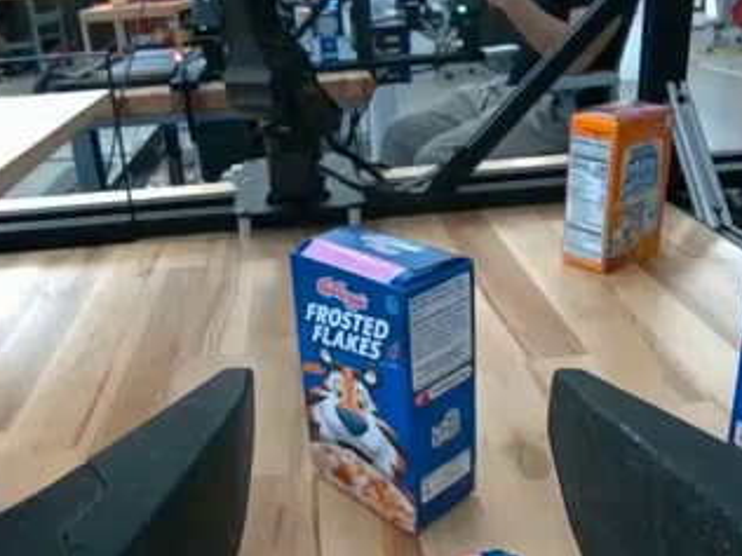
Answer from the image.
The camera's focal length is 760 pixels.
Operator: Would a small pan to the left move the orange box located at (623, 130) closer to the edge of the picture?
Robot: Yes
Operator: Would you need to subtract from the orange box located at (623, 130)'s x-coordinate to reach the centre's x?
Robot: Yes
